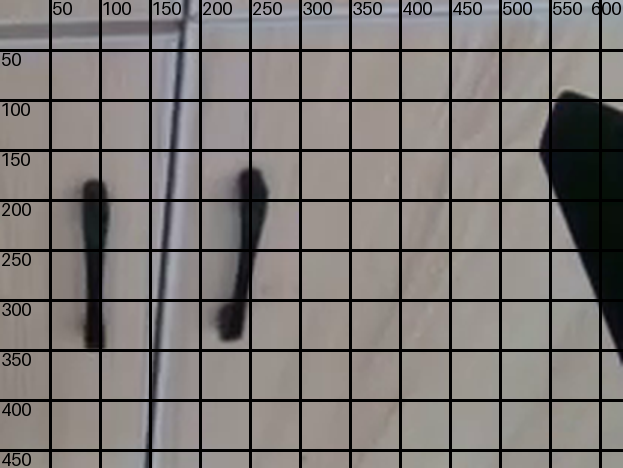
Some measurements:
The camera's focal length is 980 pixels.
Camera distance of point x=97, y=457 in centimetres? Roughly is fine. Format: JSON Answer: {"value_cm": 63}
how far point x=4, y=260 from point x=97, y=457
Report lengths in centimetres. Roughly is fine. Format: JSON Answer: {"value_cm": 22}
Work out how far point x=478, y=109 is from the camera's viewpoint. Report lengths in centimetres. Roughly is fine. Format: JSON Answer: {"value_cm": 44}
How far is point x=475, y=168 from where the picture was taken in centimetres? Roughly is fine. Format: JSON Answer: {"value_cm": 47}
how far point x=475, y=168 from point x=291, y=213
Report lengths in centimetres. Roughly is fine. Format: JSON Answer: {"value_cm": 9}
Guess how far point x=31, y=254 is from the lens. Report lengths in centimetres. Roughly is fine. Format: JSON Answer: {"value_cm": 46}
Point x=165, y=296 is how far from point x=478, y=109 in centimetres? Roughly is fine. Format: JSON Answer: {"value_cm": 18}
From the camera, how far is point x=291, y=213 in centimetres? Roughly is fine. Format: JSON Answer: {"value_cm": 47}
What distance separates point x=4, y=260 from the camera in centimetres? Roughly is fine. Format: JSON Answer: {"value_cm": 46}
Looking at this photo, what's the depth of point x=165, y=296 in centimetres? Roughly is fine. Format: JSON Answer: {"value_cm": 50}
